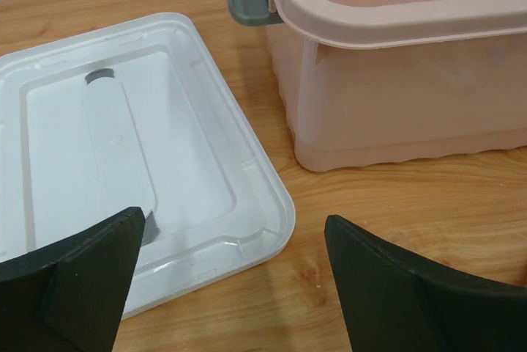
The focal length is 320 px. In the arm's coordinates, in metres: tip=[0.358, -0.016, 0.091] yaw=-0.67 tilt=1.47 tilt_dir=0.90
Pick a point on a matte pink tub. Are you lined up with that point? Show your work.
Matte pink tub: pixel (395, 88)
Spot straight below the gripper: (242, 268)
Offset right in the image ≈ 0.083 m
Offset up in the image ≈ 0.059 m
Image right, in the arm's axes = (cos(yaw), sin(yaw)) = (cos(-0.67), sin(-0.67)) = (0.784, -0.621)
Image up, in the arm's axes = (-sin(yaw), cos(yaw)) = (0.621, 0.784)
Move = offset right * image right + offset up * image up = 0.083 * (0.784, -0.621) + 0.059 * (0.621, 0.784) = (0.102, -0.005) m
Target = tip + move = (0.358, -0.016) + (0.102, -0.005) = (0.460, -0.021) m
Distance to move = sqrt(0.102^2 + (-0.005)^2) = 0.102 m
Lined up (within 0.02 m)? 0.102 >= 0.02, so no
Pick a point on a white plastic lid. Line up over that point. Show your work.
White plastic lid: pixel (66, 147)
Spot straight below the gripper: (242, 268)
Offset right in the image ≈ -0.155 m
Offset up in the image ≈ 0.107 m
Image right, in the arm's axes = (cos(yaw), sin(yaw)) = (cos(-0.67), sin(-0.67)) = (0.784, -0.621)
Image up, in the arm's axes = (-sin(yaw), cos(yaw)) = (0.621, 0.784)
Move = offset right * image right + offset up * image up = -0.155 * (0.784, -0.621) + 0.107 * (0.621, 0.784) = (-0.055, 0.180) m
Target = tip + move = (0.358, -0.016) + (-0.055, 0.180) = (0.303, 0.164) m
Distance to move = sqrt((-0.055)^2 + 0.180^2) = 0.188 m
Already lined up (within 0.02 m)? 0.188 >= 0.02, so no
